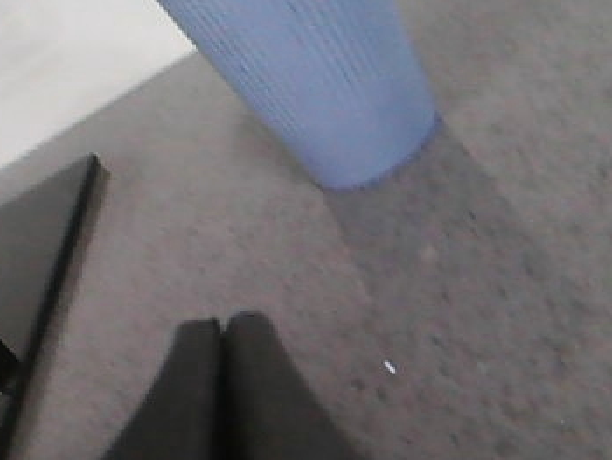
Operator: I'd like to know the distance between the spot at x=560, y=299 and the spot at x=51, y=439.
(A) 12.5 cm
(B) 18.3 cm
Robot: B
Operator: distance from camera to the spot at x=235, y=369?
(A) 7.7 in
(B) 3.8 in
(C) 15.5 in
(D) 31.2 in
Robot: B
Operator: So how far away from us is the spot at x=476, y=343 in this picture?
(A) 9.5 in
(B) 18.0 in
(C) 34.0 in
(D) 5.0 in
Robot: A
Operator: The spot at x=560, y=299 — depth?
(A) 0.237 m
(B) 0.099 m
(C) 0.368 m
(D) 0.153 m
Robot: A
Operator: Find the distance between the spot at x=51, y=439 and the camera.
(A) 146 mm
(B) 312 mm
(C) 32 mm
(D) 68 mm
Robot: B
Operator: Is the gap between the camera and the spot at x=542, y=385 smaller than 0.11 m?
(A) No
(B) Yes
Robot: A
